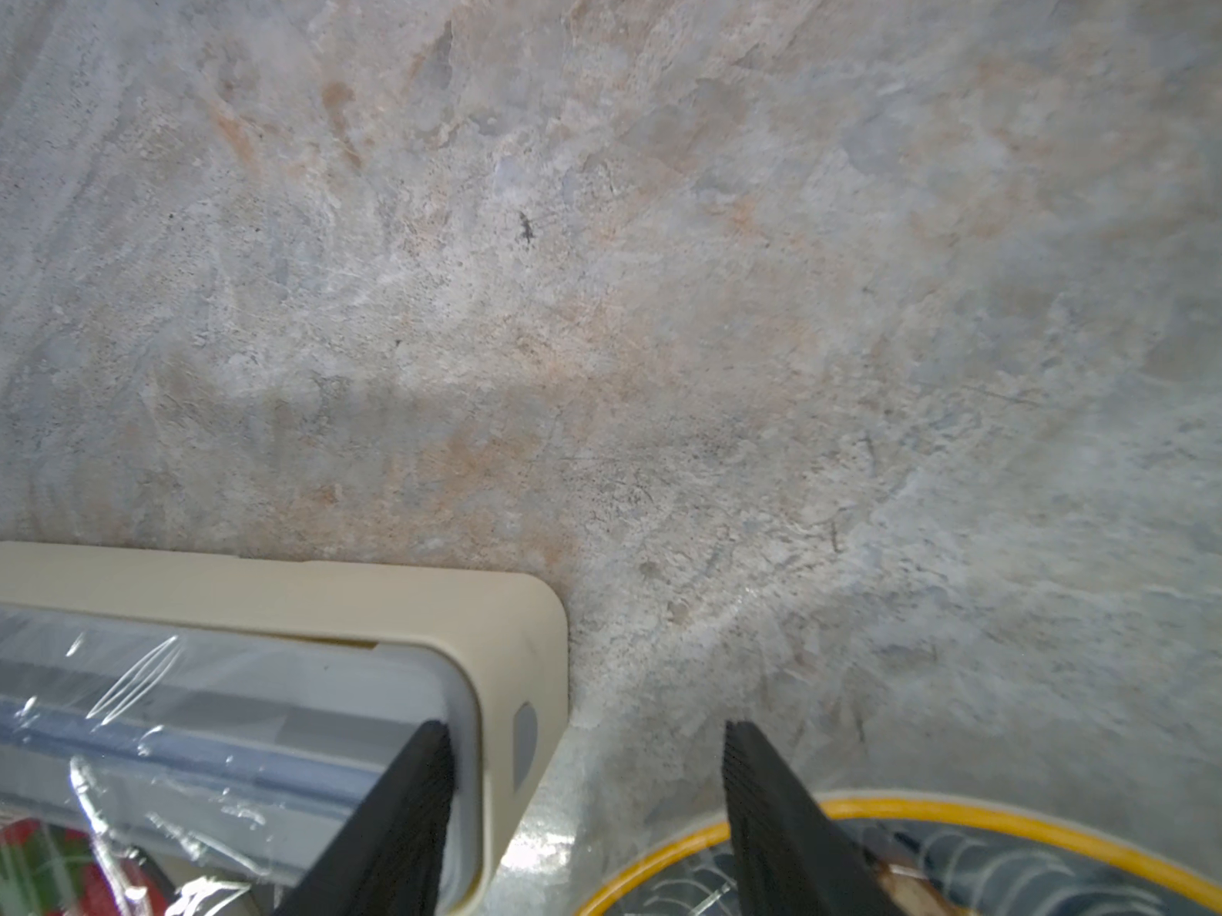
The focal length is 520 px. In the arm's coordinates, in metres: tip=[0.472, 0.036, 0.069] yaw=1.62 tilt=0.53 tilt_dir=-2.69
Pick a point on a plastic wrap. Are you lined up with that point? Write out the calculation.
Plastic wrap: at (166, 759)
Spot straight below the gripper: (648, 642)
Error right in the image ≈ -0.097 m
Error up in the image ≈ -0.012 m
Image right, in the arm's axes = (cos(yaw), sin(yaw)) = (cos(1.62), sin(1.62)) = (-0.049, 0.999)
Image up, in the arm's axes = (-sin(yaw), cos(yaw)) = (-0.999, -0.049)
Move = error right × image right + error up × image up = -0.097 × (-0.049, 0.999) + (-0.012) × (-0.999, -0.049) = (0.017, -0.096) m
New position = tip + move = (0.472, 0.036) + (0.017, -0.096) = (0.489, -0.060) m
Distance to move = √(0.017² + (-0.096)²) = 0.097 m
Lined up (within 0.02 m)? 0.097 ≥ 0.02, so no
